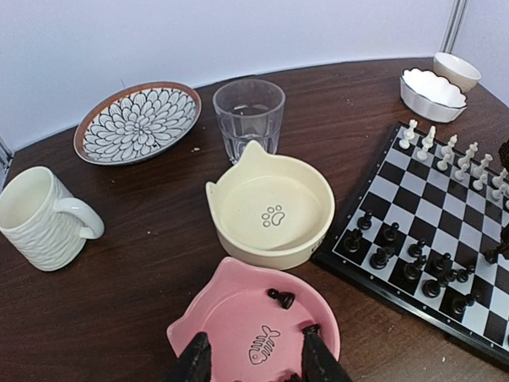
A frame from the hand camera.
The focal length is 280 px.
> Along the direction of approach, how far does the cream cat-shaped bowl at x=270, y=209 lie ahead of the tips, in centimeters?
about 21.9 centimeters
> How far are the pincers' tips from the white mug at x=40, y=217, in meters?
about 0.260 meters
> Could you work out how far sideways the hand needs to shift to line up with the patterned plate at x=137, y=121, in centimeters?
19.9 centimeters to the left
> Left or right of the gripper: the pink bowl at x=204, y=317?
left
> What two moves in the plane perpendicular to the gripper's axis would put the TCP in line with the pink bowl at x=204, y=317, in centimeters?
4.7 centimeters to the left, 10.7 centimeters down
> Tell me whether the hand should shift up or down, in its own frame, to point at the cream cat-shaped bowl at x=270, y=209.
down
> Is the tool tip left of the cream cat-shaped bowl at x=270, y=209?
yep
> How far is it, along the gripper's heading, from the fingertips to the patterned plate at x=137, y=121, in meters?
about 0.380 meters
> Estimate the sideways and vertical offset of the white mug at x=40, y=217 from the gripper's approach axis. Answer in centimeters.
21.9 centimeters to the left, 2.6 centimeters down
